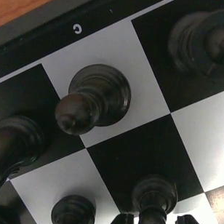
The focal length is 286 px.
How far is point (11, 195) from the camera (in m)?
0.105
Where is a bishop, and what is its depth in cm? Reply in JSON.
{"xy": [92, 102], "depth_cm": 6.5}
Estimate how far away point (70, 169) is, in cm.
10.1
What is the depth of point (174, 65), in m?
0.089
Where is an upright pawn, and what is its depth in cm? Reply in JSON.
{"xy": [153, 201], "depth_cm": 8.9}
